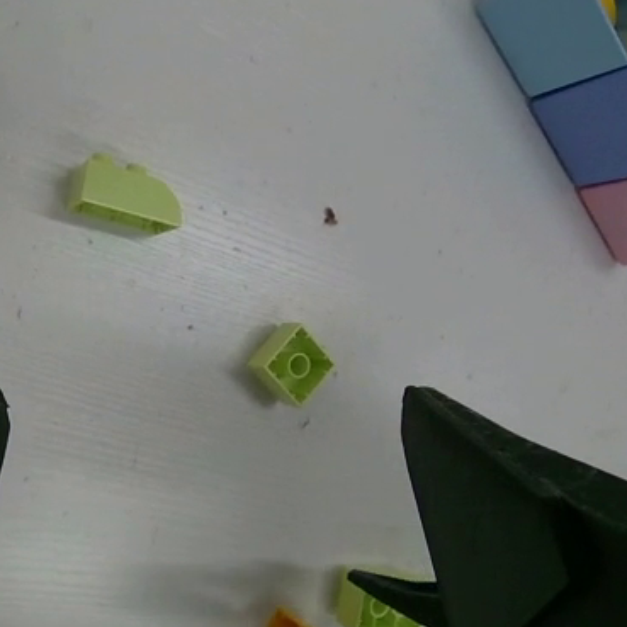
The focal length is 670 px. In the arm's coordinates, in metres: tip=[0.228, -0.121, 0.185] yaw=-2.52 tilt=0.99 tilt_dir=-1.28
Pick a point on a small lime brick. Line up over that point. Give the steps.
Small lime brick: at (291, 362)
Going straight down, the gripper lands at: (46, 374)
Error right in the image ≈ 0.126 m
Error up in the image ≈ 0.004 m
Image right, in the arm's axes = (cos(yaw), sin(yaw)) = (cos(-2.52), sin(-2.52)) = (-0.813, -0.582)
Image up, in the arm's axes = (-sin(yaw), cos(yaw)) = (0.582, -0.813)
Move = error right × image right + error up × image up = 0.126 × (-0.813, -0.582) + 0.004 × (0.582, -0.813) = (-0.100, -0.077) m
New position = tip + move = (0.228, -0.121) + (-0.100, -0.077) = (0.128, -0.198) m
Distance to move = √((-0.100)² + (-0.077)²) = 0.126 m
Lined up before moving (within 0.02 m)? 0.126 ≥ 0.02, so no
